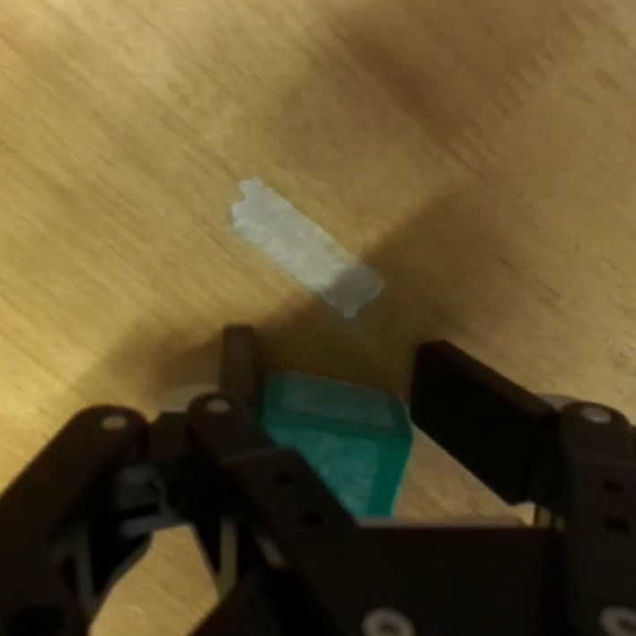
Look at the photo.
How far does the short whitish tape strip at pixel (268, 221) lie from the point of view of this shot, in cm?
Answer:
The range from the camera to the short whitish tape strip at pixel (268, 221) is 15.4 cm.
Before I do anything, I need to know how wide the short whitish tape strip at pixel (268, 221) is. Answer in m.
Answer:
In reality, the short whitish tape strip at pixel (268, 221) is 0.013 m wide.
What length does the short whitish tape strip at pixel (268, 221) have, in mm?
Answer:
The length of the short whitish tape strip at pixel (268, 221) is about 38 mm.
